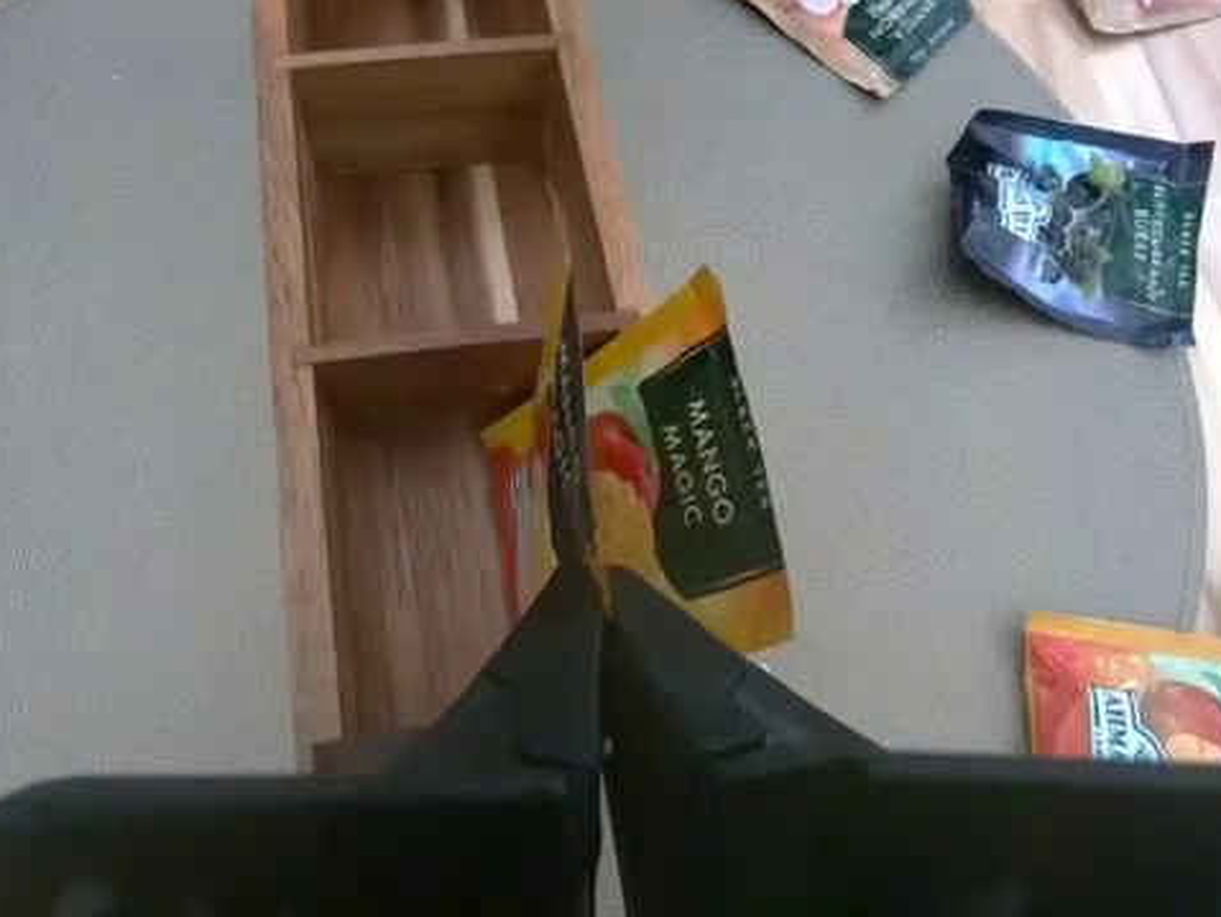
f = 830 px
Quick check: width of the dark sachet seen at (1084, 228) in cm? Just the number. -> 7.1
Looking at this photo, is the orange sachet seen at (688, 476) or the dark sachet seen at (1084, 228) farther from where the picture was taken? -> dark sachet
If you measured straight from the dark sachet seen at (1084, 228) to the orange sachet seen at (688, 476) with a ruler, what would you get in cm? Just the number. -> 18.3
